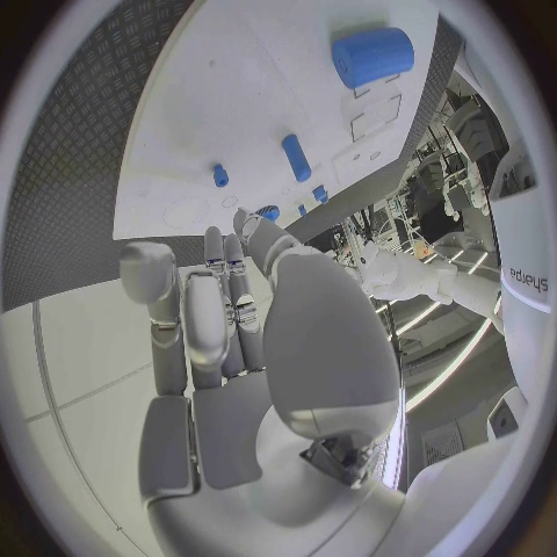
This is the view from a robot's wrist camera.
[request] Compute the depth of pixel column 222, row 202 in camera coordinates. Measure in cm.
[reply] Close to 20.8 centimetres.
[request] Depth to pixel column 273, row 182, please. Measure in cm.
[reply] Depth: 21.5 centimetres.
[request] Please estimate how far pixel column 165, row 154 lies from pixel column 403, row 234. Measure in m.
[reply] They're about 3.579 metres apart.
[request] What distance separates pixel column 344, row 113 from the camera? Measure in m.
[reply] 0.125 metres.
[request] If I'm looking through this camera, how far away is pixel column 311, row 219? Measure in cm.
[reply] About 48.2 centimetres.
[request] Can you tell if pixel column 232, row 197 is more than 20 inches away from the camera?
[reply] No
